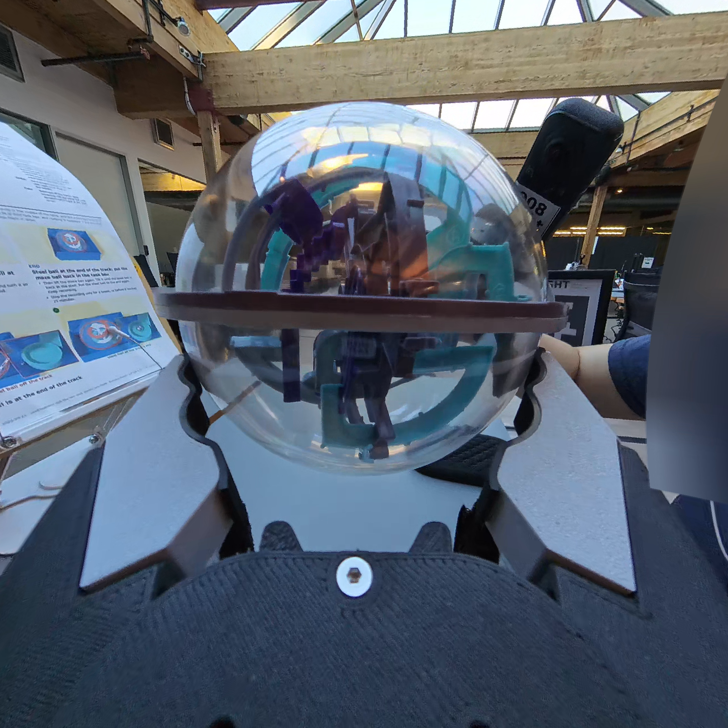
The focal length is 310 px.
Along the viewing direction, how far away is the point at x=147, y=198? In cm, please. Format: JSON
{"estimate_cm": 491.2}
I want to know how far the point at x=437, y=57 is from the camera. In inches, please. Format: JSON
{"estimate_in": 138.8}
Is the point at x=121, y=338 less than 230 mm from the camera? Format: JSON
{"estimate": false}
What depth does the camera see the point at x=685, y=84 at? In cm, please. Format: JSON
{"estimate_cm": 334.2}
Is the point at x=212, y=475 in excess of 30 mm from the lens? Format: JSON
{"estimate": true}
